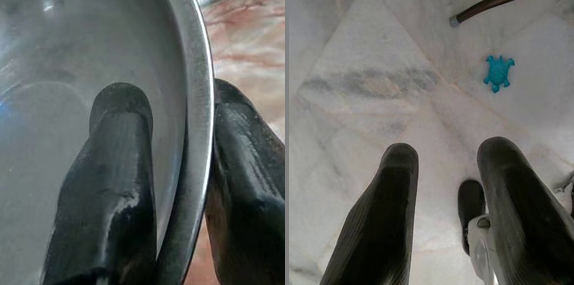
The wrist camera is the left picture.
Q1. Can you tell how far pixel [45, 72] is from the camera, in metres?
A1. 0.176 m

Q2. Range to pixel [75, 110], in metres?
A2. 0.153 m

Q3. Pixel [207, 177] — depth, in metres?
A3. 0.065 m

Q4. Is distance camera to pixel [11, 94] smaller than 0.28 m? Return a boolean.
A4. True

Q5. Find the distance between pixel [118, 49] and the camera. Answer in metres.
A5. 0.142 m

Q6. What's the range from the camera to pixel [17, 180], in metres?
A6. 0.158 m

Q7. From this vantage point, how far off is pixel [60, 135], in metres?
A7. 0.153 m

